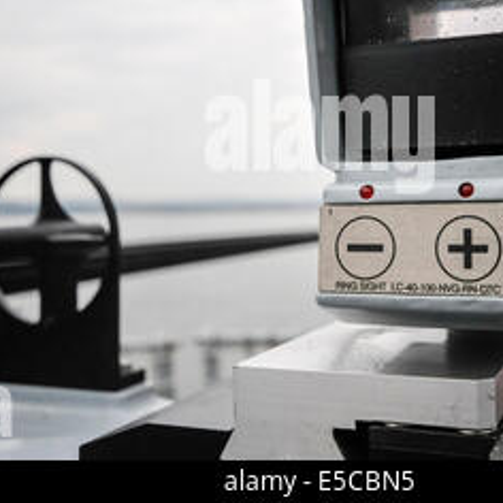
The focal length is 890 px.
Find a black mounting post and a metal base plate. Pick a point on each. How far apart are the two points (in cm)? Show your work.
Black mounting post: at (56, 286), depth ≈ 35.0 cm
Metal base plate: at (378, 384), depth ≈ 25.6 cm
Difference across the image ≈ 12.1 cm
Depth difference = 35.0 - 25.6 = 9.4 cm
Distance = √(difference across the image² + depth difference²) = √(12.1² + 9.4²) = 15.3 cm
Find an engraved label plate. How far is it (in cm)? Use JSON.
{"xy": [423, 250], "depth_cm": 25.6}
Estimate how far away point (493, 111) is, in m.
0.266
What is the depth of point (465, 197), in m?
0.254
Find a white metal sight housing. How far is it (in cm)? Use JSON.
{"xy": [482, 79], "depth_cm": 26.7}
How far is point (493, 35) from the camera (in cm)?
26.7
